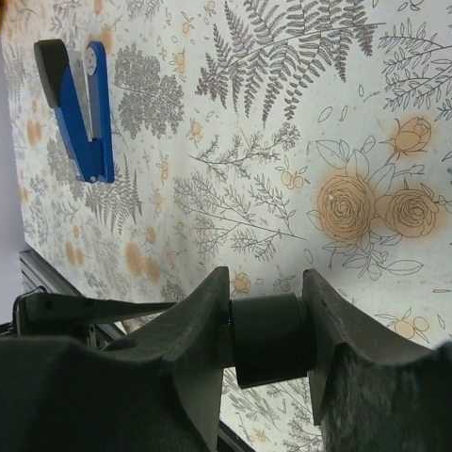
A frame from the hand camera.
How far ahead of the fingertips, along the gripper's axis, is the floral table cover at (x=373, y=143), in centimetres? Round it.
9 centimetres or so.
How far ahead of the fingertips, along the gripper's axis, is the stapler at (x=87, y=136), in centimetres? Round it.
26 centimetres or so.
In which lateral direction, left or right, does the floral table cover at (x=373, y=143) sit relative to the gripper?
I'd say right.
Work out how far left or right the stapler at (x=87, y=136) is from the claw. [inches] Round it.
Approximately 8 inches to the left.
